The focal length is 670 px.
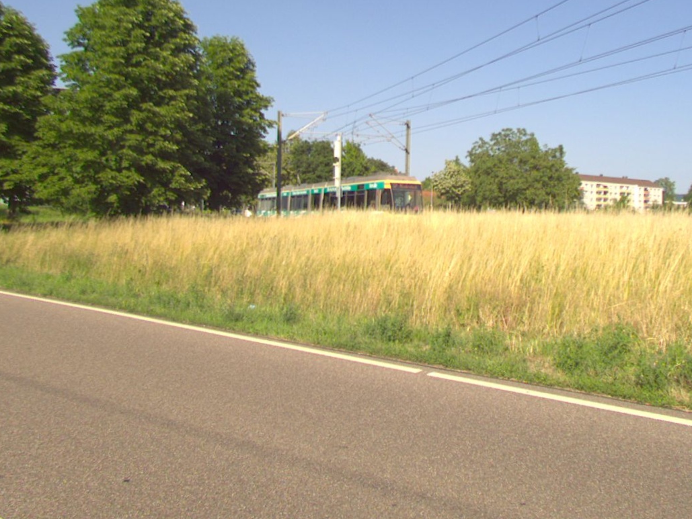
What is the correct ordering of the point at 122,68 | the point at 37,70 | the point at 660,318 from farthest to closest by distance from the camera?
the point at 37,70 → the point at 122,68 → the point at 660,318

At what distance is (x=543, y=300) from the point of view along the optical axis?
7982 mm

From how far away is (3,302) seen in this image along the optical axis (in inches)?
463

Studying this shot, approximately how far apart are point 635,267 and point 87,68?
24975 mm

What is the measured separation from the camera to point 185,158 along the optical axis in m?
27.7

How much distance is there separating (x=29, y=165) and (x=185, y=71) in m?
7.19

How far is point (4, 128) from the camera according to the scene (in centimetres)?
2873

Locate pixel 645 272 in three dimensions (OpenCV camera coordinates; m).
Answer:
(3.70, 0.15, 8.21)

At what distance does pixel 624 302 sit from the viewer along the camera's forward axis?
7.62m

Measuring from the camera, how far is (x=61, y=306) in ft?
36.6

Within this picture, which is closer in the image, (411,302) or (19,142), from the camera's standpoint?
(411,302)

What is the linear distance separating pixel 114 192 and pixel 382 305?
20.1 m

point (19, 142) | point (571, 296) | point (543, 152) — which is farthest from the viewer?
point (543, 152)

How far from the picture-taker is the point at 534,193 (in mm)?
74307

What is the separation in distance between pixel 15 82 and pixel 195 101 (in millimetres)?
7905

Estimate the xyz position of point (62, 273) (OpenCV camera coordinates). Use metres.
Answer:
(-6.52, 0.30, 15.71)

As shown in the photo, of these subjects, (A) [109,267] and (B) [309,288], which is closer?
(B) [309,288]

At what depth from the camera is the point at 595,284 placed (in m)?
8.16

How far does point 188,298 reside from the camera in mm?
11586

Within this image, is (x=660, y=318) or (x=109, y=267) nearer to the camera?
(x=660, y=318)

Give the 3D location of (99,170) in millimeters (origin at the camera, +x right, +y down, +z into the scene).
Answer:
(-9464, -3350, 25911)

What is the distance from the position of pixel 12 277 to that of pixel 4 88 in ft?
57.4

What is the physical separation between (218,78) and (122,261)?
69.7ft
